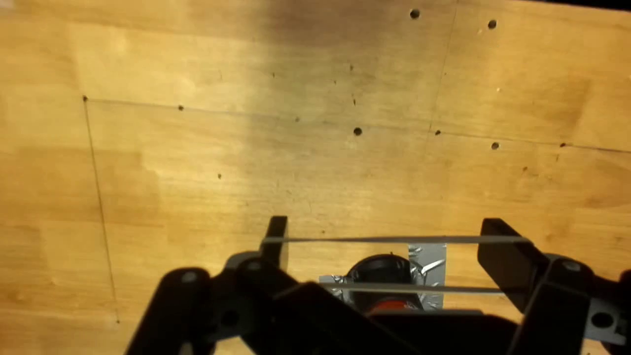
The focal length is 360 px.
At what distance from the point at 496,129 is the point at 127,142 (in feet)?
1.368

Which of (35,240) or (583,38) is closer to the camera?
(583,38)

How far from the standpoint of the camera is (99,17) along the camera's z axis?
0.369 meters

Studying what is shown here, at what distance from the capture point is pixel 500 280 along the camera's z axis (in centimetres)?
14.3

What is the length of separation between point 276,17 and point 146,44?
139 mm

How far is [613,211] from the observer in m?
0.443

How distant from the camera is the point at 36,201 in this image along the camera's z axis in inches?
17.29

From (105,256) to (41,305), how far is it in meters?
0.127

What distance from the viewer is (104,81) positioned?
15.34 inches

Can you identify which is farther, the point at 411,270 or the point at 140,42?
the point at 411,270

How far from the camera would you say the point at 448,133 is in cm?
40.7

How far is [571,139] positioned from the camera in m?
0.411

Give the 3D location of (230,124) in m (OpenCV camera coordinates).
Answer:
(-0.097, -0.061, 0.404)

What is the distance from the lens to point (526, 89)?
39.1 cm

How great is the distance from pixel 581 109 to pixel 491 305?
270 mm

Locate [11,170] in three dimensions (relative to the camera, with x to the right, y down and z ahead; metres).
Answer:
(-0.360, -0.011, 0.426)

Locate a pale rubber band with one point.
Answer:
[365, 239]

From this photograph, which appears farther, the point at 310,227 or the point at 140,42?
the point at 310,227
